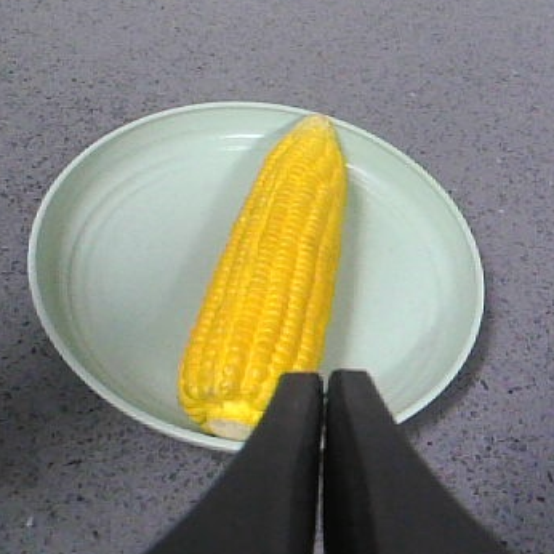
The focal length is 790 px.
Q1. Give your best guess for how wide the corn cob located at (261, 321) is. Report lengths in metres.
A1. 0.048 metres

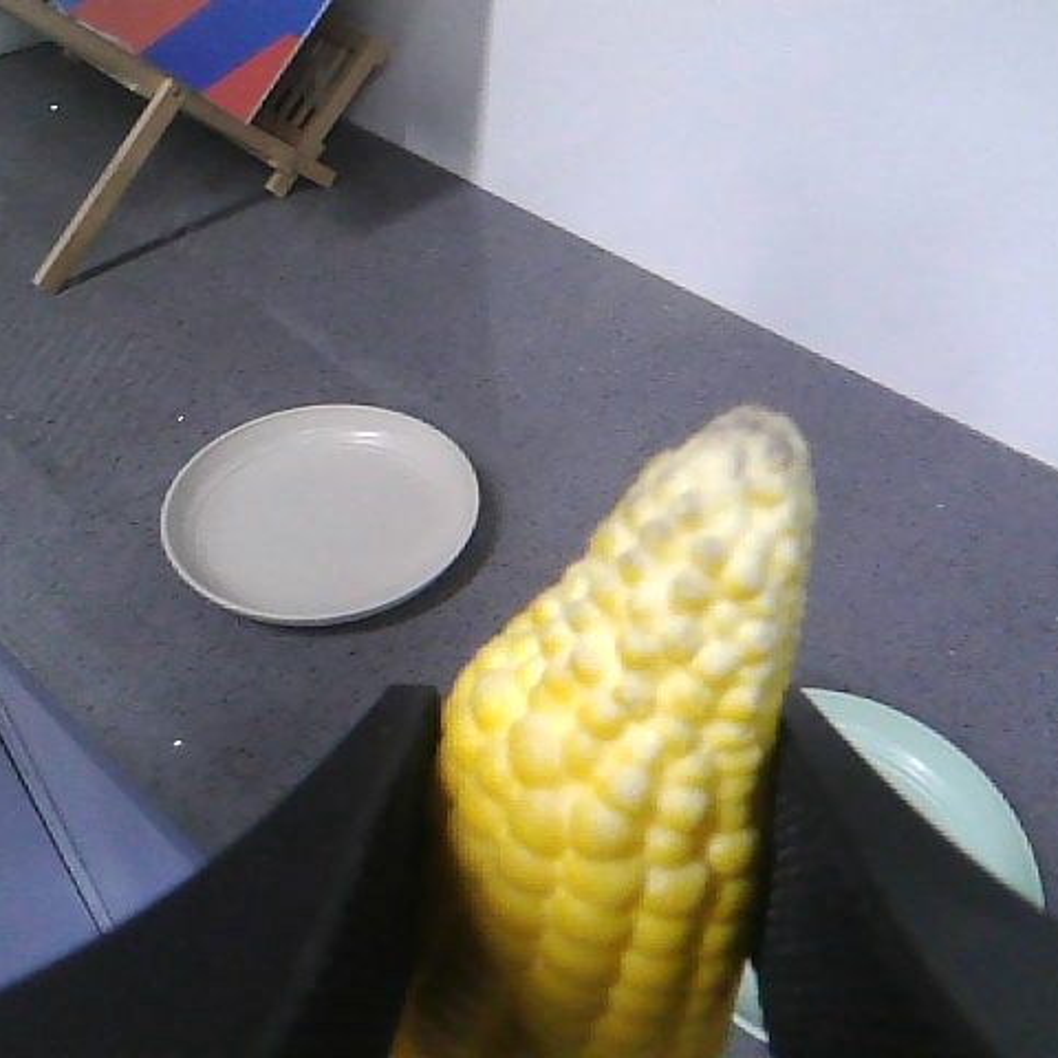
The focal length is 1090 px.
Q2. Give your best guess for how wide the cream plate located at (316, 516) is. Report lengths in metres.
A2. 0.199 metres

